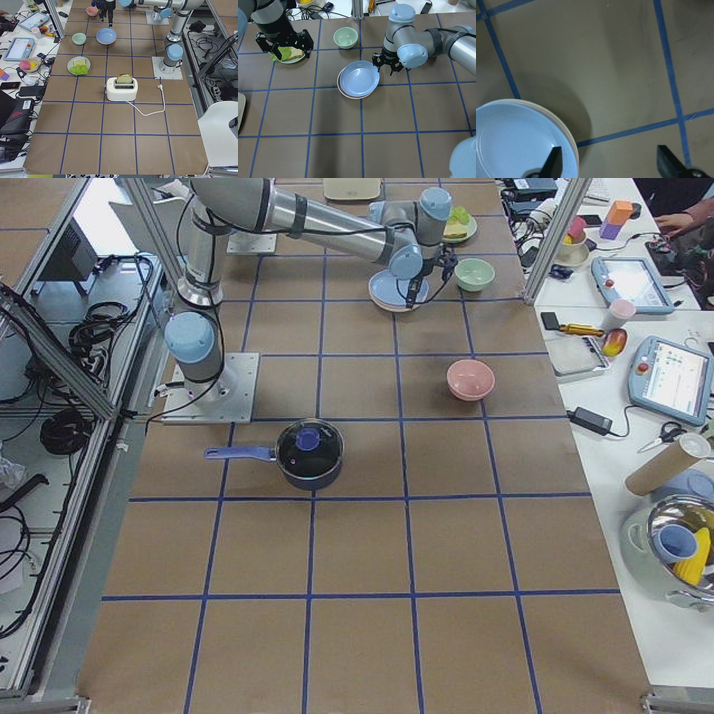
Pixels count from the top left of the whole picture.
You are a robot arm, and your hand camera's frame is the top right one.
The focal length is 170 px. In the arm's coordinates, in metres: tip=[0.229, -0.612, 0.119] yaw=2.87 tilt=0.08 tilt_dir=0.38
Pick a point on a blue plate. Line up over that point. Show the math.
Blue plate: at (516, 141)
Going straight down, the gripper lands at: (608, 112)
Error right in the image ≈ -0.154 m
Error up in the image ≈ -0.049 m
Image right, in the arm's axes = (cos(yaw), sin(yaw)) = (cos(2.87), sin(2.87)) = (-0.963, 0.268)
Image up, in the arm's axes = (-sin(yaw), cos(yaw)) = (-0.268, -0.963)
Move = error right × image right + error up × image up = -0.154 × (-0.963, 0.268) + (-0.049) × (-0.268, -0.963) = (0.161, 0.006) m
Goal = tip + move = (0.229, -0.612) + (0.161, 0.006) = (0.390, -0.606) m
Length of the move = √(0.161² + 0.006²) = 0.161 m
Lined up before moving (within 0.02 m)? 0.161 ≥ 0.02, so no
